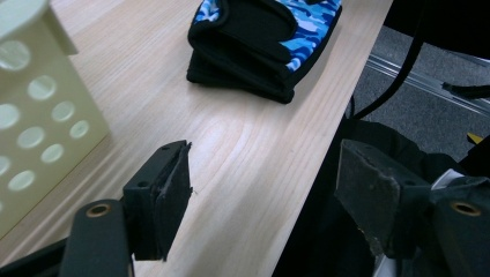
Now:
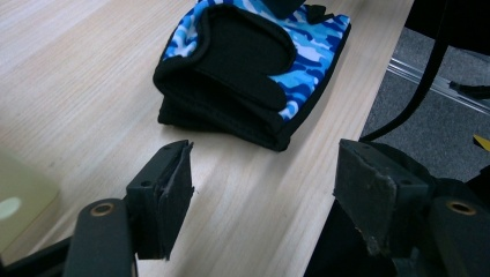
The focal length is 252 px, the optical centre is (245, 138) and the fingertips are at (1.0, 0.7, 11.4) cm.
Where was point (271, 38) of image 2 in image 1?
[276, 15]
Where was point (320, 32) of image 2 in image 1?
[317, 11]
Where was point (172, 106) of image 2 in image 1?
[200, 61]
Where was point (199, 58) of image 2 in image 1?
[222, 23]
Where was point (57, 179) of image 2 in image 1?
[107, 122]
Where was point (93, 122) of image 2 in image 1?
[132, 82]
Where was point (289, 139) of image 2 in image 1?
[293, 90]
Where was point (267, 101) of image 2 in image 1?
[276, 55]
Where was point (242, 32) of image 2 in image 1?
[253, 11]
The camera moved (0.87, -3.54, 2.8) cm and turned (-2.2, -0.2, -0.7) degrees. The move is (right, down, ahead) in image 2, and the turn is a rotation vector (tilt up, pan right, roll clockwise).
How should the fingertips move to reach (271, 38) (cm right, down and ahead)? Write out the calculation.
Match in image 1: (276, 15)
Lens distortion: small
Corrected for the turn = (276, 15) rotated by (2.2, 0.2, 0.7) degrees = (279, 3)
Parallax in y = 3 - 38 = -35 px
Pixels from centre = 3 - 138 = -135 px
Depth = (focal length × move down - pixels from centre × move ahead) / parallax = (252 × (-3.54) - (-135) × 2.8) / (-35) = (-892.08 - (-378)) / (-35) = -514.08 / (-35) = 14.7 cm
Right of the camera = (x - centre x) × depth / focal length = (271 - 245) × 14.7 / 252 = 1.5 cm
Down from the camera = (y - centre y) × depth / focal length = (38 - 138) × 14.7 / 252 = -5.8 cm
Offset = (right, down, depth) - fingertips = (1.5, -5.8, 14.7) - (1.0, 0.7, 11.4) = (0.5, -6.5, 3.3) cm
Between the fingers? no
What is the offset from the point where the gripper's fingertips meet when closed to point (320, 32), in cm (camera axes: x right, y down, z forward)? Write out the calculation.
Match in image 1: (317, 11)
Lens distortion: small
Corrected for the turn = (317, 11) rotated by (2.2, 0.2, 0.7) degrees = (321, -1)
Parallax in y = -1 - 32 = -33 px
Pixels from centre = -1 - 138 = -139 px
Depth = (focal length × move down - pixels from centre × move ahead) / parallax = (252 × (-3.54) - (-139) × 2.8) / (-33) = (-892.08 - (-389.2)) / (-33) = -502.88 / (-33) = 15.2 cm
Right of the camera = (x - centre x) × depth / focal length = (320 - 245) × 15.2 / 252 = 4.5 cm
Down from the camera = (y - centre y) × depth / focal length = (32 - 138) × 15.2 / 252 = -6.4 cm
Offset = (right, down, depth) - fingertips = (4.5, -6.4, 15.2) - (1.0, 0.7, 11.4) = (3.5, -7.1, 3.8) cm
Between the fingers? no
